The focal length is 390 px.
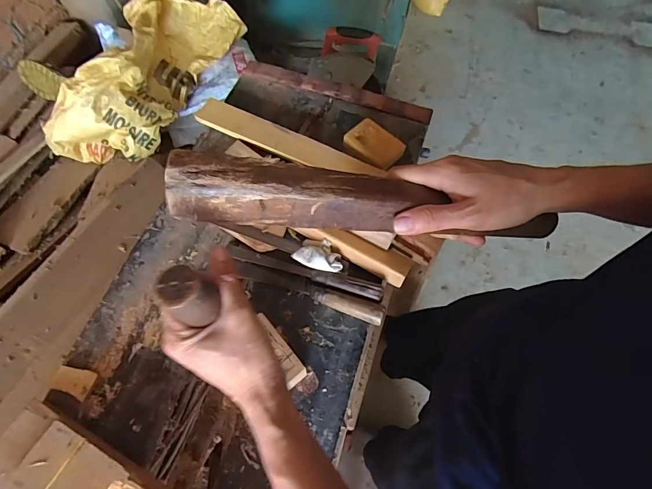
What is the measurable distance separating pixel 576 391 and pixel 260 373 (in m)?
0.227

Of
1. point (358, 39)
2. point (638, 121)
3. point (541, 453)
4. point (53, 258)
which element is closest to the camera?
point (541, 453)

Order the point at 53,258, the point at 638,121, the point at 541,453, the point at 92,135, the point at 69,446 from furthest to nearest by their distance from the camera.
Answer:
the point at 638,121 → the point at 92,135 → the point at 53,258 → the point at 69,446 → the point at 541,453

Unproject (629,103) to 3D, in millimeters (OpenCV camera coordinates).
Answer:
(1315, -608, 1682)

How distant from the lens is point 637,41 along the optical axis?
6.377 feet

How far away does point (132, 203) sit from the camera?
39.85 inches

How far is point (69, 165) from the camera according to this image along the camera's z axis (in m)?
1.191

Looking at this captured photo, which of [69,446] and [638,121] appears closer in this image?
[69,446]

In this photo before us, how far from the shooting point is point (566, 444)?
261mm

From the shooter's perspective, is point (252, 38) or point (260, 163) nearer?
point (260, 163)

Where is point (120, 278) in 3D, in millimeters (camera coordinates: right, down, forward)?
(-316, 52, 598)

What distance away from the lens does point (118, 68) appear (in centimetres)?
103.6

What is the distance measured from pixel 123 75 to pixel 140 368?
861mm

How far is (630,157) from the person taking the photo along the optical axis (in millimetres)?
1609

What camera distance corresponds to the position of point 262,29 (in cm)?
163.7

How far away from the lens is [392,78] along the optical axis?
1736 millimetres

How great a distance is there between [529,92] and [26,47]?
1.944 meters

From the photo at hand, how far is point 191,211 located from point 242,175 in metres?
0.051

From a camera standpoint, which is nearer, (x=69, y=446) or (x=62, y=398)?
(x=69, y=446)

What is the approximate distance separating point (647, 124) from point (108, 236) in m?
2.093

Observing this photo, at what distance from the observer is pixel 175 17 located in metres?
1.273

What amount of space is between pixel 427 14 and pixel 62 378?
6.744ft

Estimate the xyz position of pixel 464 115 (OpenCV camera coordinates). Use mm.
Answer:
(585, -546, 1646)
